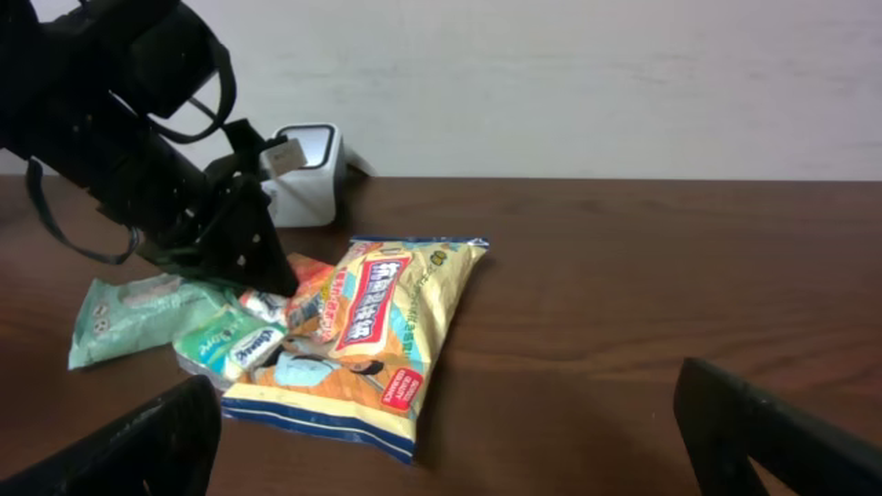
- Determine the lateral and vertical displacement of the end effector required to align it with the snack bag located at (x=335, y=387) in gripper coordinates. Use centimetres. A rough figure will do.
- left: 6 centimetres / down: 11 centimetres
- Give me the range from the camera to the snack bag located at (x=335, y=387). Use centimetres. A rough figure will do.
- 25 centimetres
